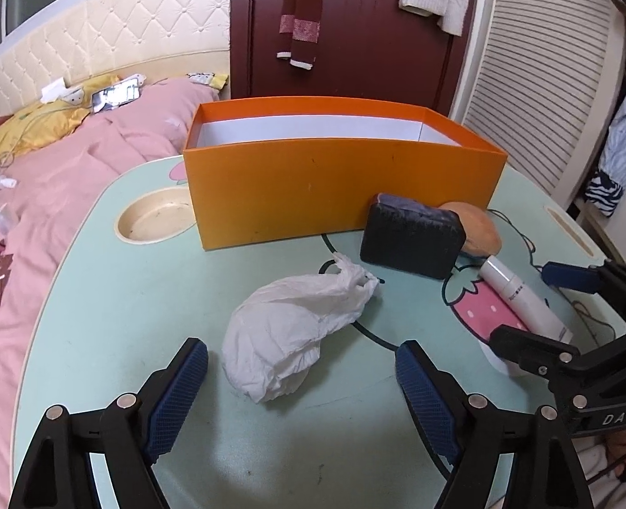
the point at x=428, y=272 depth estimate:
15.9 cm
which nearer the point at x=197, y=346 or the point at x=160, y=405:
The point at x=160, y=405
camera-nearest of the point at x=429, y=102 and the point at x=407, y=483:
The point at x=407, y=483
